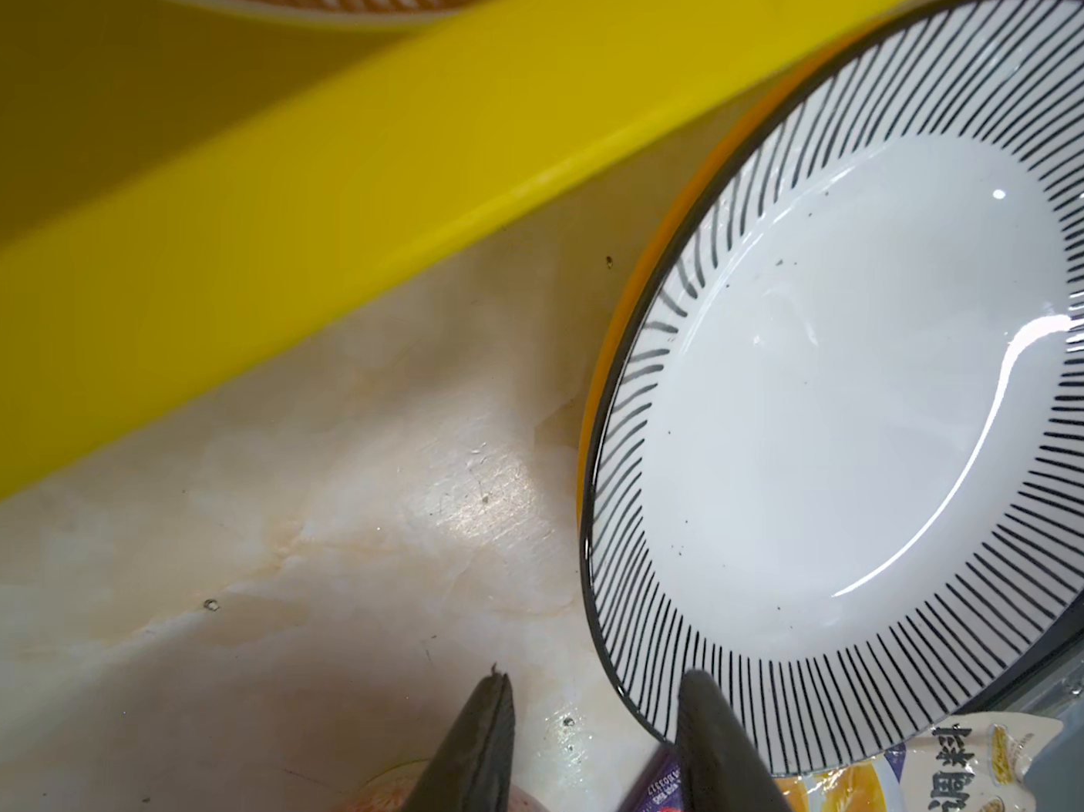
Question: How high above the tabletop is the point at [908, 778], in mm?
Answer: 20

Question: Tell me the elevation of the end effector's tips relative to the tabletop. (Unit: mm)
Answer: 73

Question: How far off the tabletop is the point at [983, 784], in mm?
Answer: 27

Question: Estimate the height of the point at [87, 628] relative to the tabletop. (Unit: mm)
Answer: 0

